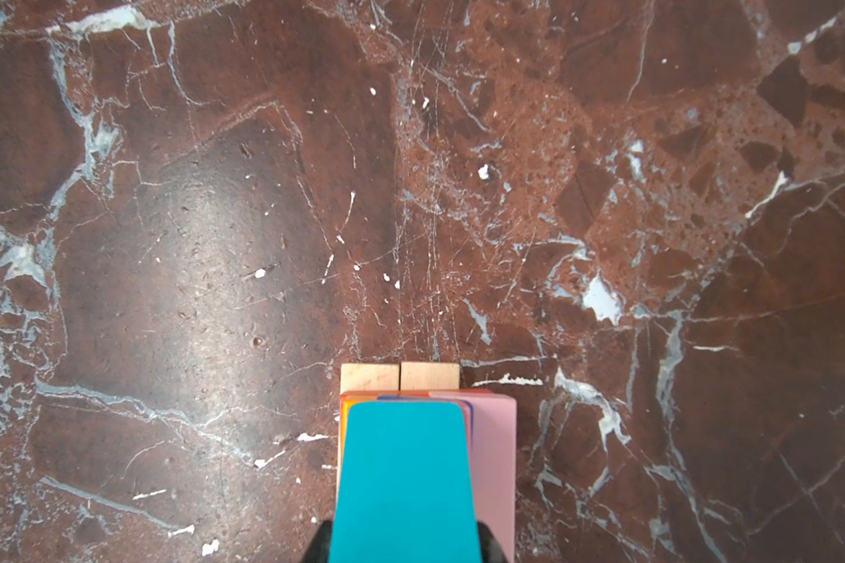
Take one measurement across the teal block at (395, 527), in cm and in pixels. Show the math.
Actual size: about 3.1 cm
Endpoints: (332, 527), (476, 527)
Size in the image = 476 - 332 = 144 px
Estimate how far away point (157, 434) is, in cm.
17.6
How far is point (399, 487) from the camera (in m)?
0.089
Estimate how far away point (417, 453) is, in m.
0.095
